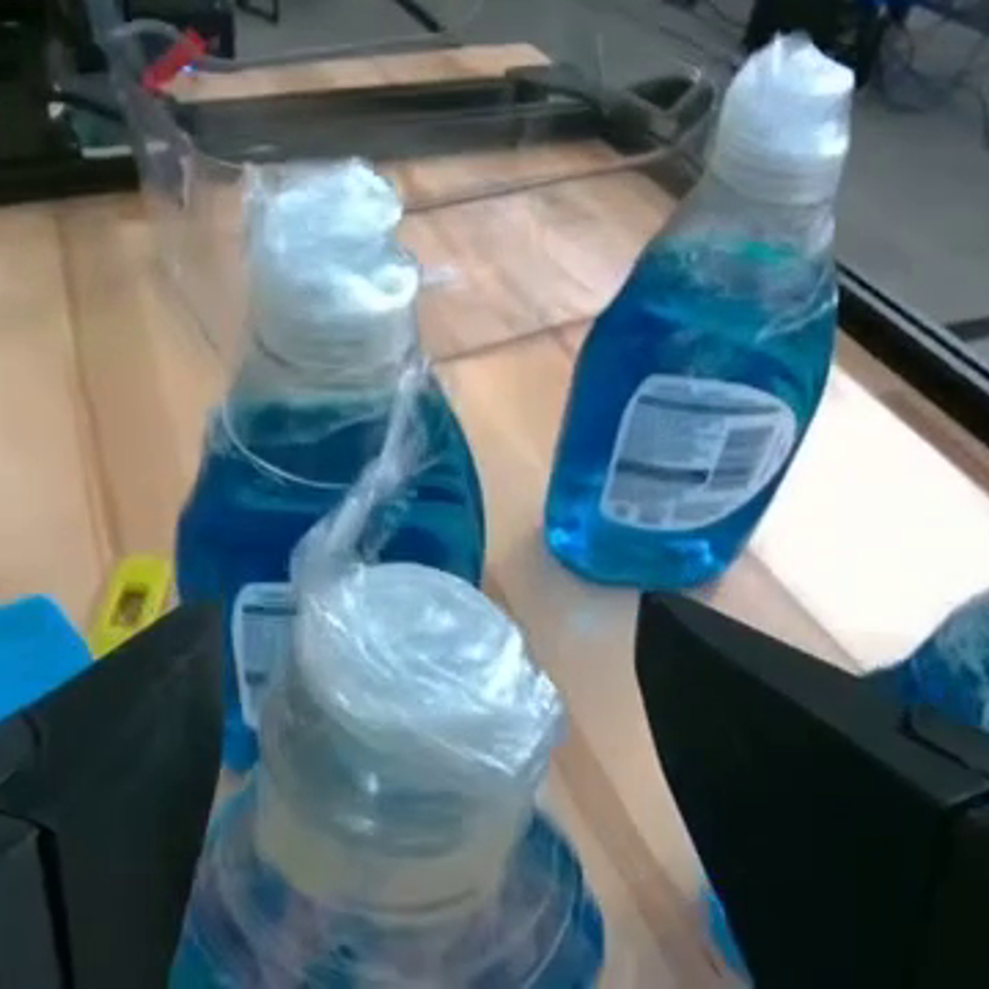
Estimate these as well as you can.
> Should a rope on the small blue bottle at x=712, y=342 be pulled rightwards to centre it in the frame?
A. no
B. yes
A
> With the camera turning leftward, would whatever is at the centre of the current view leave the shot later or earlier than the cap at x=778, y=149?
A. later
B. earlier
A
